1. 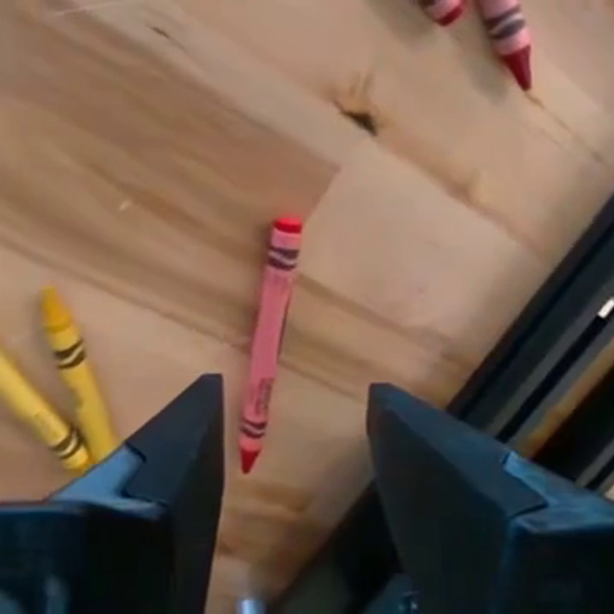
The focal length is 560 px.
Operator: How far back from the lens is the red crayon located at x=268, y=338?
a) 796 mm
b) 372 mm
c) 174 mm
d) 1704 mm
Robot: c
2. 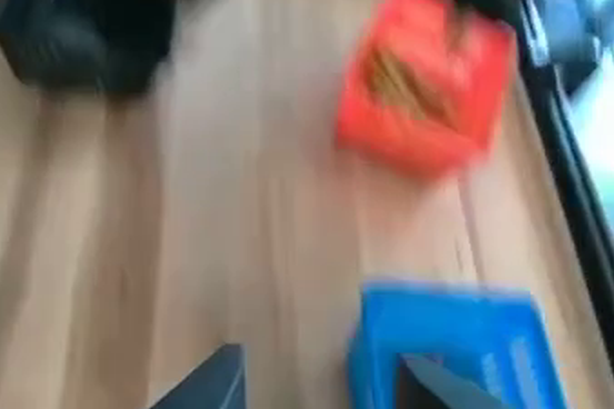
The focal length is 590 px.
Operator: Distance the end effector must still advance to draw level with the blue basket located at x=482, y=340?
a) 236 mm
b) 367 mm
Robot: a
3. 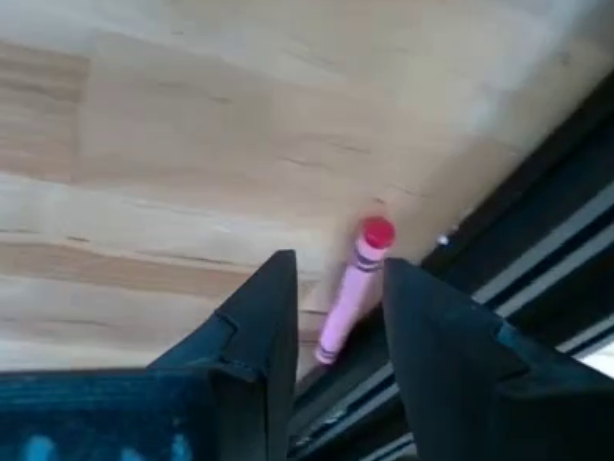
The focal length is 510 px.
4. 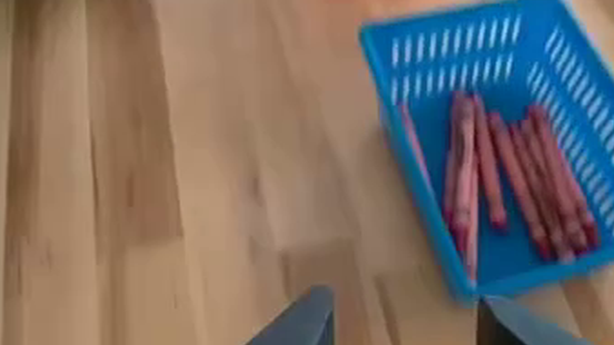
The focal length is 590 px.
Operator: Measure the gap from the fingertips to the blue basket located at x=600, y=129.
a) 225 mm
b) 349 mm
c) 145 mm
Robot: a
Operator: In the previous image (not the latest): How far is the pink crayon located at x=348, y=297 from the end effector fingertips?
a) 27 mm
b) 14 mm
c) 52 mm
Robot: c
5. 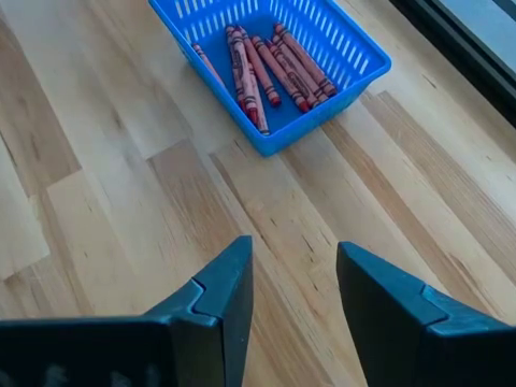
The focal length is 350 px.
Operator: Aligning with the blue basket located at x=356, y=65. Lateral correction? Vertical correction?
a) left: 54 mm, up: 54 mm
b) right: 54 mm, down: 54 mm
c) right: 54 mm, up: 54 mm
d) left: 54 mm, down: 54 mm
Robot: c
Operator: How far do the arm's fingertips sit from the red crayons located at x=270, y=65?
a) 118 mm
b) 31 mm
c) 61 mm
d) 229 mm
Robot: d
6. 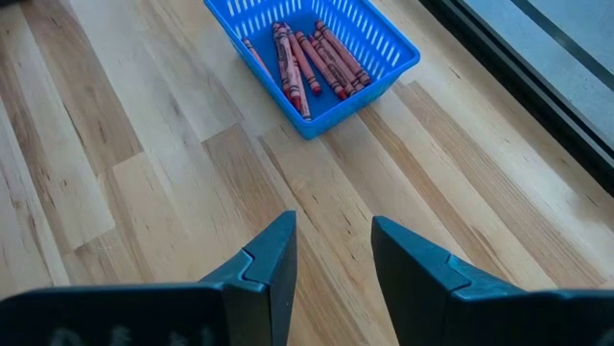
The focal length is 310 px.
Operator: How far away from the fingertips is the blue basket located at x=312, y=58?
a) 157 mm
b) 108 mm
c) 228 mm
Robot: c
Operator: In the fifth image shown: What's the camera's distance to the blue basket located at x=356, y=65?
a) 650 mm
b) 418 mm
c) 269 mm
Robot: c
